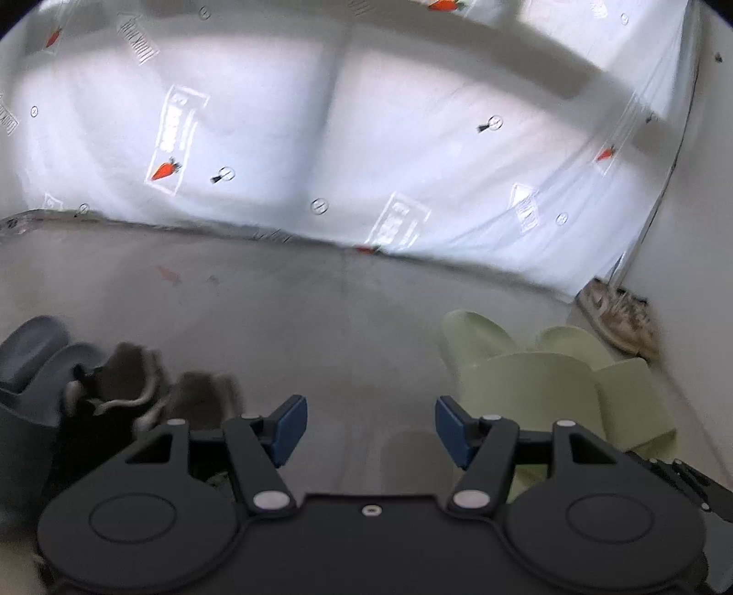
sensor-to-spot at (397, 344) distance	19 in
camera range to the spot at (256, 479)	3 in
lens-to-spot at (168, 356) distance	14 in
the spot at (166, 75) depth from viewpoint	16 in
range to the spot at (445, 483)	12 in
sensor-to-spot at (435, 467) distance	13 in
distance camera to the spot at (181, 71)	16 in
